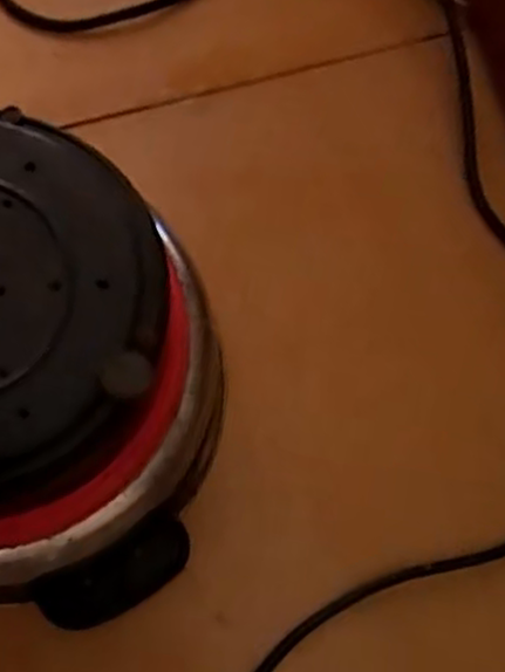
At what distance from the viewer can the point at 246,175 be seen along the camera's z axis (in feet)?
2.107

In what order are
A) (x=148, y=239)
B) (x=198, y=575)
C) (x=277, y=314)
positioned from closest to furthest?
(x=148, y=239), (x=198, y=575), (x=277, y=314)

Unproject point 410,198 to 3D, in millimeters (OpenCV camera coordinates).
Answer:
(112, -96, 645)

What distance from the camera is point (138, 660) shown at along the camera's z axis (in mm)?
509

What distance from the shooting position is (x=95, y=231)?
438mm

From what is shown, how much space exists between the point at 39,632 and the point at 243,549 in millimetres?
143

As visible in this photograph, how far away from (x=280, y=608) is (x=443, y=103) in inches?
15.24

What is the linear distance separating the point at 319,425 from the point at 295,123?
0.227 m

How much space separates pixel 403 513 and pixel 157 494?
6.65 inches

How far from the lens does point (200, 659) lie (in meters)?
0.506

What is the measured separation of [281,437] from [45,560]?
189 mm

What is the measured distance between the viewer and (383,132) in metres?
0.660

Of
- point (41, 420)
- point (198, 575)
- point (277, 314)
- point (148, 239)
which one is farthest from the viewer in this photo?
point (277, 314)

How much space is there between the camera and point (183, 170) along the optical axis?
64.2 cm

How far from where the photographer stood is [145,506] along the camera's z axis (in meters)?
0.479

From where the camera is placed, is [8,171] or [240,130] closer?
[8,171]

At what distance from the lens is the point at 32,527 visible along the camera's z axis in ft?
1.439

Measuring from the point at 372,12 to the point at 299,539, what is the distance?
1.314ft

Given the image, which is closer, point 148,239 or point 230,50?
point 148,239

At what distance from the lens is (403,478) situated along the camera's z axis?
564mm

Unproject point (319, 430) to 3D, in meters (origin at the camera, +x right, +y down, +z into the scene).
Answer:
(0.045, 0.065, 0.583)

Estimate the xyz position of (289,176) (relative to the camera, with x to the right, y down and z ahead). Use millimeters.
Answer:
(25, -114, 644)

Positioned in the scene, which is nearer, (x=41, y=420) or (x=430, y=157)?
(x=41, y=420)
